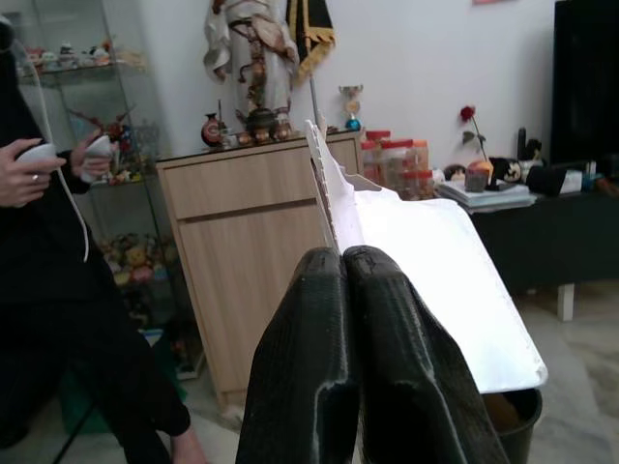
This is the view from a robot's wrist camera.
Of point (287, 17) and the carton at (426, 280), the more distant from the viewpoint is point (287, 17).
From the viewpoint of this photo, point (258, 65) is 130 centimeters away.
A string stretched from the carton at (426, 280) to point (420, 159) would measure 140 centimeters.
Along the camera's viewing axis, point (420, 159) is 148 centimeters out.
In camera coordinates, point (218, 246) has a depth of 116 centimeters.
